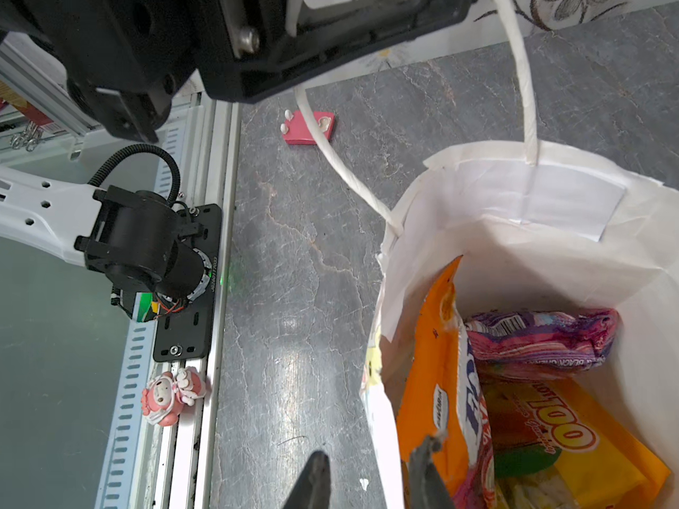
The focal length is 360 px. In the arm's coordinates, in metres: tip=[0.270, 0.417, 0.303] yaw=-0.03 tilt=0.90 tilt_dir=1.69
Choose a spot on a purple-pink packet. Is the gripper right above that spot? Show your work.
Purple-pink packet: pixel (543, 336)
Spot straight below the gripper: (377, 464)
Error right in the picture ≈ 0.099 m
Error up in the picture ≈ 0.067 m
Picture right, in the arm's axes = (cos(yaw), sin(yaw)) = (cos(-0.03), sin(-0.03)) = (1.000, -0.030)
Picture up, in the arm's axes = (-sin(yaw), cos(yaw)) = (0.030, 1.000)
Move = error right × picture right + error up × picture up = 0.099 × (1.000, -0.030) + 0.067 × (0.030, 1.000) = (0.101, 0.064) m
Goal = tip + move = (0.270, 0.417) + (0.101, 0.064) = (0.371, 0.481) m
Length of the move = √(0.101² + 0.064²) = 0.120 m
Lined up (within 0.02 m)? 0.120 ≥ 0.02, so no
